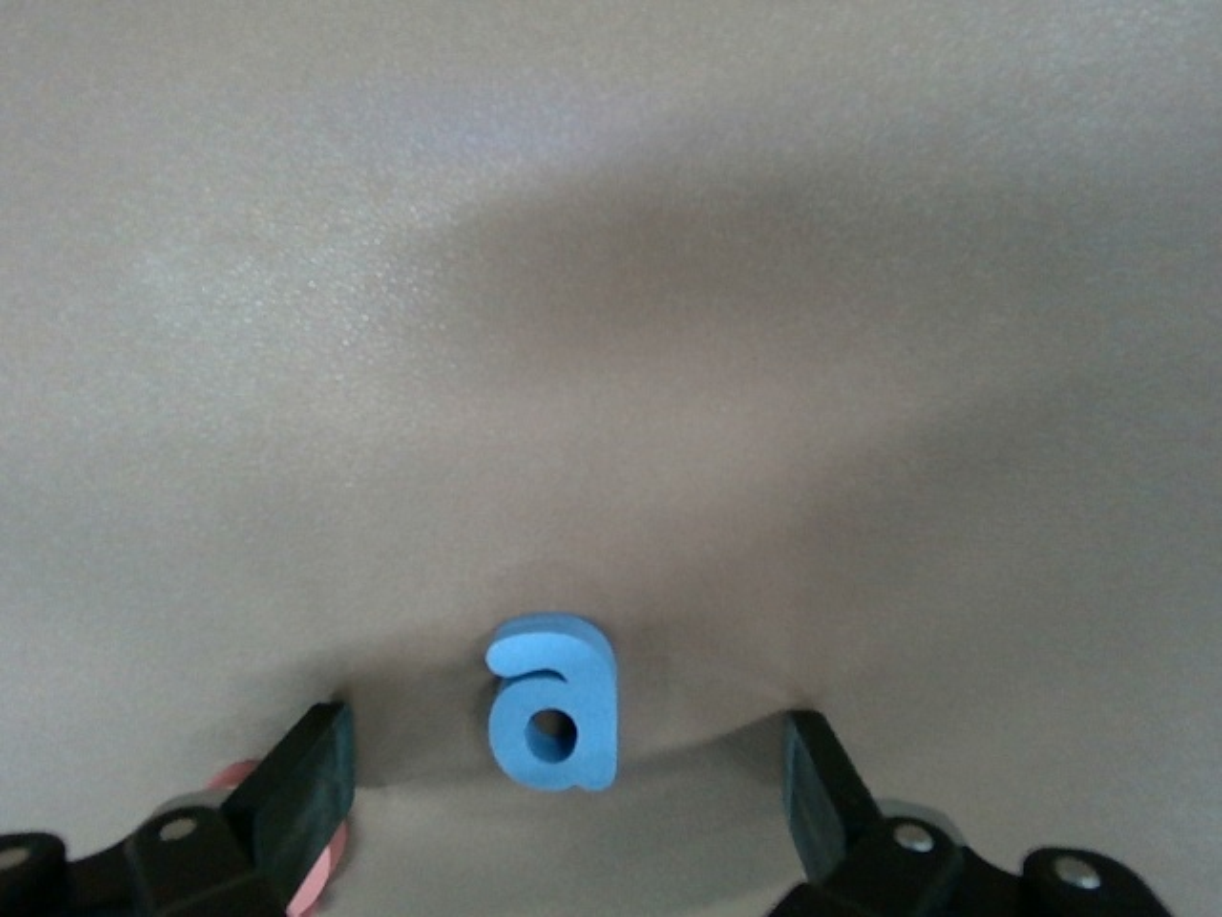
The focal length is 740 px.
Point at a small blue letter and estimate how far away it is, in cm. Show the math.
Position in the image: (554, 721)
Endpoints: (550, 614), (550, 789)
Apparent size = 789 − 614 = 175 px
Real size ≈ 3.4 cm
Distance from the camera = focal length × real size ÷ apparent size = 740 × 3.4 ÷ 175 = 14.4 cm
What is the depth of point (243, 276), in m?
0.124
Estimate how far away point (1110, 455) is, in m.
0.128
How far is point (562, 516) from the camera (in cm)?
13.3
